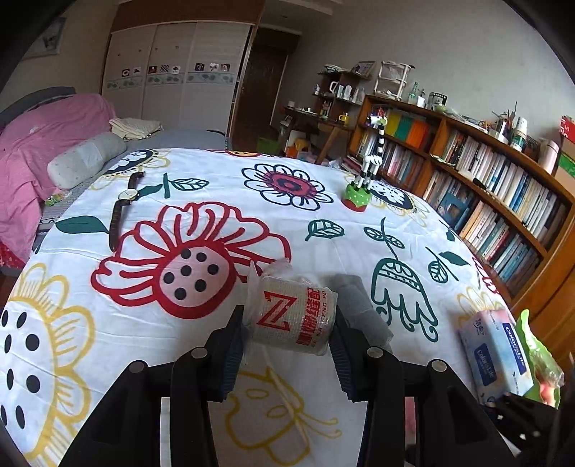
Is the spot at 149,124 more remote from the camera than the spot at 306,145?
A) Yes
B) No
B
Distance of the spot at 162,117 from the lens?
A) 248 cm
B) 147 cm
A
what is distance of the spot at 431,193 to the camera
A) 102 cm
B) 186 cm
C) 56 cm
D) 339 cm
A
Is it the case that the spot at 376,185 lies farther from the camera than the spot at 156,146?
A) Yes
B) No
B
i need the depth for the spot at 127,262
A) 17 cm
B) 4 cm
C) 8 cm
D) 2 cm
A
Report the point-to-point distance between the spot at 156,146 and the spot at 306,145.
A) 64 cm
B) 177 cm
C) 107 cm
B
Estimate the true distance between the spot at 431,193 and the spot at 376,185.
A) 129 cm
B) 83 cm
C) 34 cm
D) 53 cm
B
